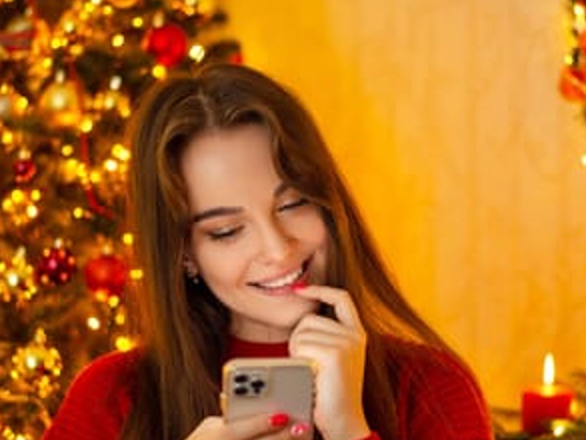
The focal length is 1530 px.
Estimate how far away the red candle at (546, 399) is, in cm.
234.0
